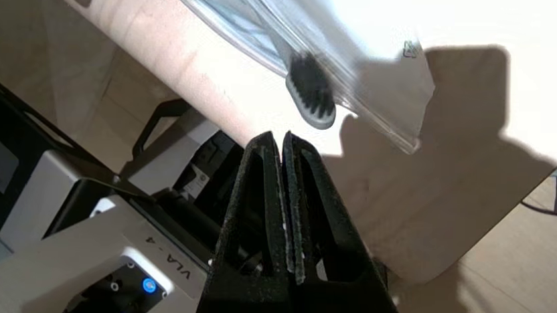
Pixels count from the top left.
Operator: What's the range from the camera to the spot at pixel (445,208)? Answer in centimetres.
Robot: 26.5 cm.
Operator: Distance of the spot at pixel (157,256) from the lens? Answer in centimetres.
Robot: 42.9 cm.
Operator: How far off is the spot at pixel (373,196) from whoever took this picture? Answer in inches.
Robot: 10.9 in.
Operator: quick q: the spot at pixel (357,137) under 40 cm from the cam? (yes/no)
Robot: Yes.
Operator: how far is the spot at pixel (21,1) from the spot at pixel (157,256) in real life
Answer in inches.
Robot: 50.7 in.
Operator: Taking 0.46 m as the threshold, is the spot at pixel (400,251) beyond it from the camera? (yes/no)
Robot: No.
